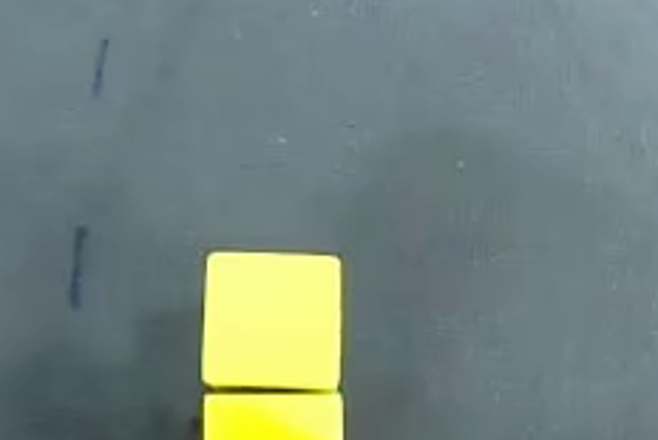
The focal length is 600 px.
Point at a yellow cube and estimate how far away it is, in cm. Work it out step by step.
Location: (270, 302)
Opposite edges: (205, 322), (338, 322)
Span in pixels = 338 - 205 = 133 px
True span ≈ 3.0 cm
Distance = focal length * true span / span in pixels = 600 * 3.0 / 133 = 13.5 cm
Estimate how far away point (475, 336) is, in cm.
22.4
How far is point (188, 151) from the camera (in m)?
0.237
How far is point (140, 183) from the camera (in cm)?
23.3
